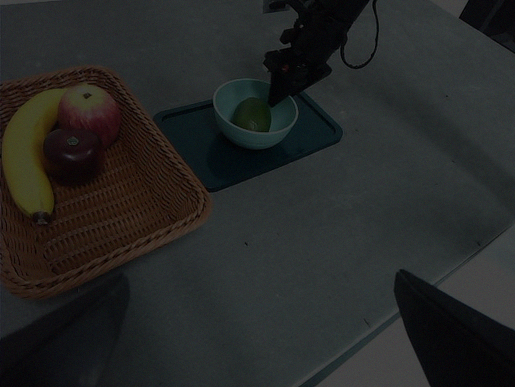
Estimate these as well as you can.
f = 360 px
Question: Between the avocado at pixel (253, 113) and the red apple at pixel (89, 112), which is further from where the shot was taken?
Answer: the avocado

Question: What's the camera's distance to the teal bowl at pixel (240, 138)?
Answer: 484 mm

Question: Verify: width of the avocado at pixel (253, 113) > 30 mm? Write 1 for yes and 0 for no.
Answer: 1

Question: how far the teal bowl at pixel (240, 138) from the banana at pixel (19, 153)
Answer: 250 mm

